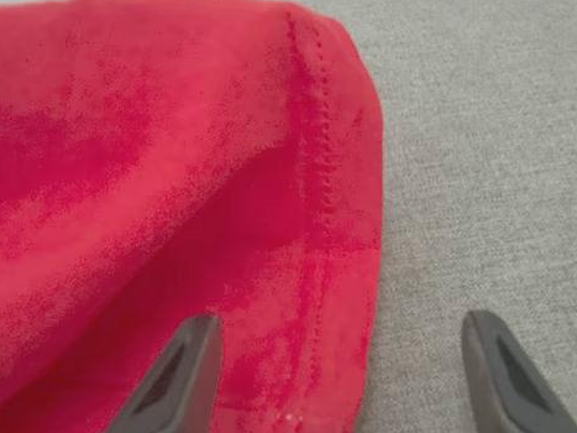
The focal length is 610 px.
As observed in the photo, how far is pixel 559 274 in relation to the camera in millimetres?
141

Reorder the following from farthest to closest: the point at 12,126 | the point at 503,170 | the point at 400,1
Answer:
the point at 400,1 > the point at 503,170 > the point at 12,126

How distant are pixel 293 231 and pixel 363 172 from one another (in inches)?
0.82

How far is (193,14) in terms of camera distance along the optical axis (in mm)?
127

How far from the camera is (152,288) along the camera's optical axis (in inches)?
5.37

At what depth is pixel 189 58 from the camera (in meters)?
0.13

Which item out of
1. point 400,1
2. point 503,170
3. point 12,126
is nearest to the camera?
point 12,126

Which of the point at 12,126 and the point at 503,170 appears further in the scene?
the point at 503,170

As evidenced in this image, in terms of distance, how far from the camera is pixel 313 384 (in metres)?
0.12

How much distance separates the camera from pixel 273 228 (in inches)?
5.47

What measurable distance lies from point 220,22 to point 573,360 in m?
0.10

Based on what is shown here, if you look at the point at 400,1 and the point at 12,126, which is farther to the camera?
the point at 400,1

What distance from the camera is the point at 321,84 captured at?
0.13m

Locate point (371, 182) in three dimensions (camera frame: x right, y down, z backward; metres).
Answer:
(0.019, -0.008, -0.138)

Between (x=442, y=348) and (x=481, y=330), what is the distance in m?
0.04

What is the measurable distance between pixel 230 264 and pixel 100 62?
48 millimetres

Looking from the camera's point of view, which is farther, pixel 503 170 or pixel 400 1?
pixel 400 1

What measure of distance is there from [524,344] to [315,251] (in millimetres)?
52

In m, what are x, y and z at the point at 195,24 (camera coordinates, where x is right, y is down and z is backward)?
(-0.017, -0.037, -0.127)

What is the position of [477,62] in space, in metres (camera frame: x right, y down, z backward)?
(0.069, -0.056, -0.224)

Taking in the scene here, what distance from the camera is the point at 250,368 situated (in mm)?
128

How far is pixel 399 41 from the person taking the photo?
0.809ft

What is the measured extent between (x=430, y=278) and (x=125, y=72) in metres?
0.08
